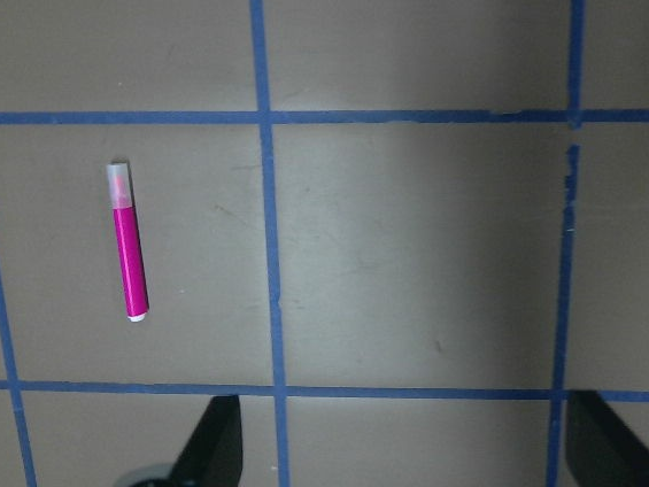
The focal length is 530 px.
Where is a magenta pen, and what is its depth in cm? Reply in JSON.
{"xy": [120, 185], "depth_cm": 43.5}
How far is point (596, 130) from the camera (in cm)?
41.6
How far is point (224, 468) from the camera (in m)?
0.128
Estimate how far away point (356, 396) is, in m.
0.476
